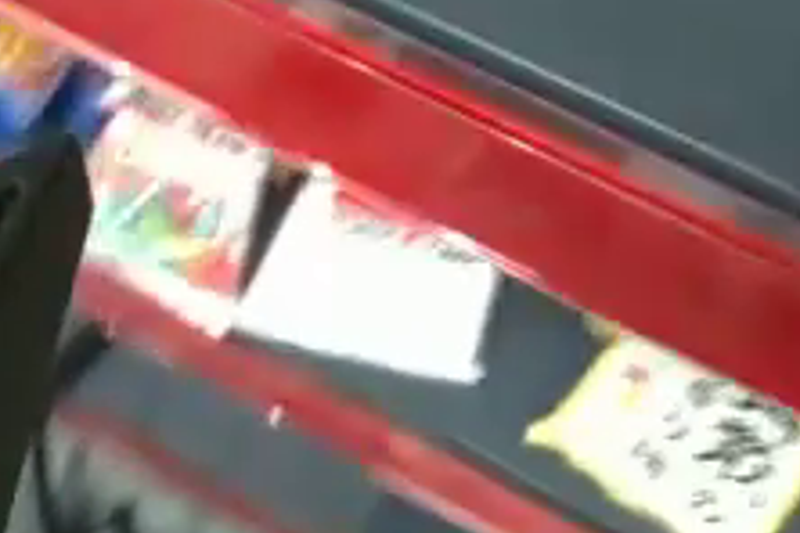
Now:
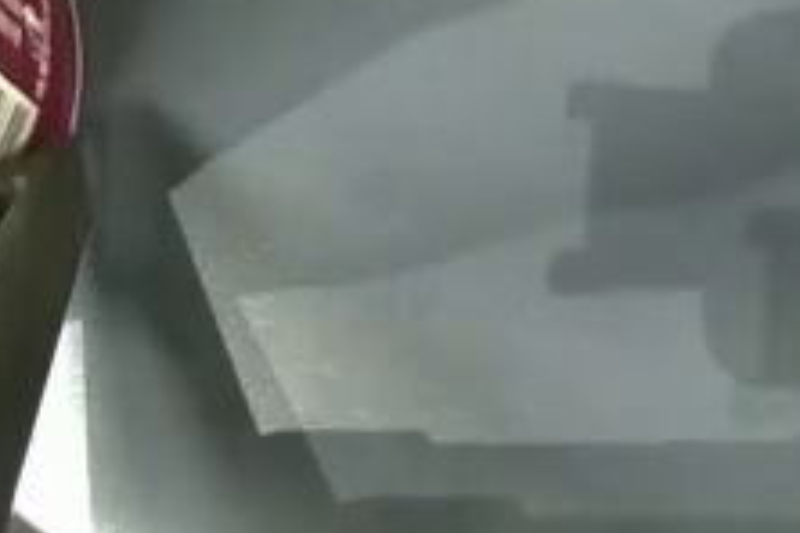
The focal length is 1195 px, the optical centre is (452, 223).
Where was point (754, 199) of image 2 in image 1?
out of view
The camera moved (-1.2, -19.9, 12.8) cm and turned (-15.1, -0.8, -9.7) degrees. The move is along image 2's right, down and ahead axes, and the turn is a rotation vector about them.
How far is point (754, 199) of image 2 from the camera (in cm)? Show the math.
Match in image 1: out of view, so can't triangulate
Estimated depth: about 13.9 cm
